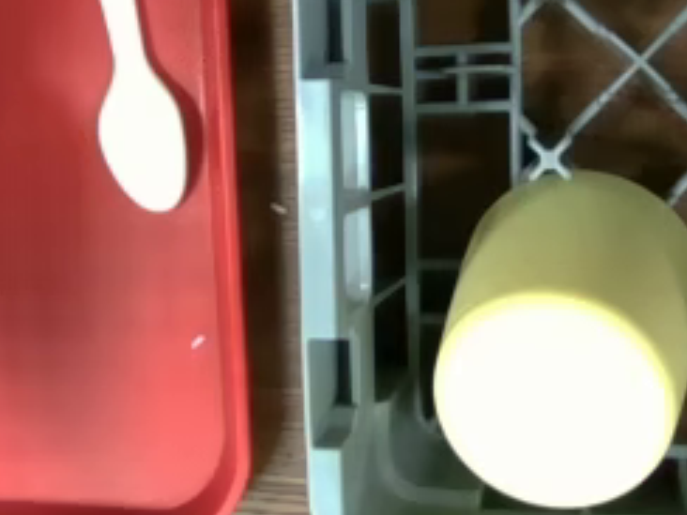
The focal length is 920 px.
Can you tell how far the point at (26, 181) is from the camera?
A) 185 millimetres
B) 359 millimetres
B) 359 millimetres
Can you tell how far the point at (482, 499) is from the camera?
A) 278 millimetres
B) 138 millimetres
A) 278 millimetres
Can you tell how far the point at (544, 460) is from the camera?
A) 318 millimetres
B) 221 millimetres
B) 221 millimetres
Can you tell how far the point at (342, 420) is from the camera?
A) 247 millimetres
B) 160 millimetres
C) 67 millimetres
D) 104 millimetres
A) 247 millimetres
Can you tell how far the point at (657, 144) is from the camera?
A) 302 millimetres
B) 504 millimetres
A) 302 millimetres
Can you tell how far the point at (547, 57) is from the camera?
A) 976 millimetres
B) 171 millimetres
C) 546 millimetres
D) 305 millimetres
D) 305 millimetres
